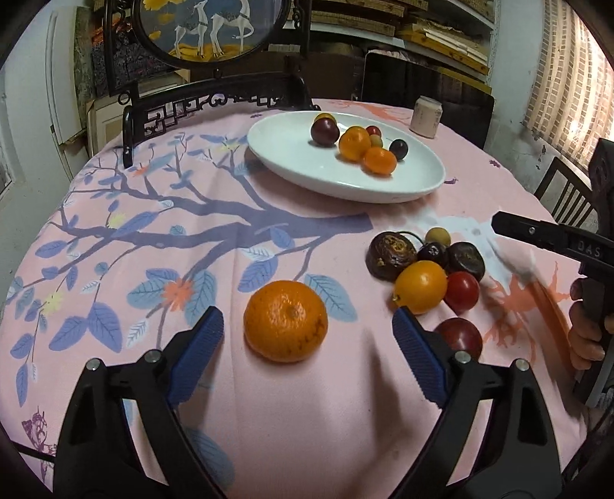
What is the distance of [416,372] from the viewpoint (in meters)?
0.079

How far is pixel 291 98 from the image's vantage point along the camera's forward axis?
45.4cm

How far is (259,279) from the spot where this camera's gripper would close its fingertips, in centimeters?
4.6

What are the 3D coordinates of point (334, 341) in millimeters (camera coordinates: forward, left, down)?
(134, -17, 60)

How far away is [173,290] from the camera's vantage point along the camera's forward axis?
14.7 centimetres

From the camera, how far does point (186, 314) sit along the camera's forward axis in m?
0.136

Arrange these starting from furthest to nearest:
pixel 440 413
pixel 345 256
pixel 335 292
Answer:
pixel 345 256 > pixel 335 292 > pixel 440 413

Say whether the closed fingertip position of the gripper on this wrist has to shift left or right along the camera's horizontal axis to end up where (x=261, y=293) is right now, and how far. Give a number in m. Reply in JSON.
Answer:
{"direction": "left", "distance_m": 0.024}

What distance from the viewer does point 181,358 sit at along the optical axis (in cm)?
6.7

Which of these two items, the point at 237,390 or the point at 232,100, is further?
the point at 232,100

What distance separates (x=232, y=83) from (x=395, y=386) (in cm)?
49.7

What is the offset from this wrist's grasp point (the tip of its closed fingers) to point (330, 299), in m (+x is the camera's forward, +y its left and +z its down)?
(0.026, -0.016, 0.003)

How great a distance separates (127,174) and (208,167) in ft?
0.469

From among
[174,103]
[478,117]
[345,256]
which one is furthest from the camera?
[478,117]

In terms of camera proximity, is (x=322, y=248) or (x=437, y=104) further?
(x=437, y=104)

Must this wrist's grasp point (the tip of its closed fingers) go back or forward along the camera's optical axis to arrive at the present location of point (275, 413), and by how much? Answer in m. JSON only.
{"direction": "back", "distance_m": 0.030}

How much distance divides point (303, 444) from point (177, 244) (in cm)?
17.2

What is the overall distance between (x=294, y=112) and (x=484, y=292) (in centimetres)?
35.6

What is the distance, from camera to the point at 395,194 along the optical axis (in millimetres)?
191

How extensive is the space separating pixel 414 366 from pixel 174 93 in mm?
482

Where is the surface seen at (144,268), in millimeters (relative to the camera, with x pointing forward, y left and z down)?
(157, 131, 21)

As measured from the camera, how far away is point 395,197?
19.8 cm

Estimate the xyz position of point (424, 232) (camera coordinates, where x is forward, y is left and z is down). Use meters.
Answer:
(0.211, -0.115, -0.010)

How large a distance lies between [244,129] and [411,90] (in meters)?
1.066

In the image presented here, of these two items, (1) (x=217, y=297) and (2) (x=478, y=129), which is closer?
(1) (x=217, y=297)

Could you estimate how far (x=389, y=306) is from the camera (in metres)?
0.155

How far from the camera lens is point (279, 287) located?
0.405 feet
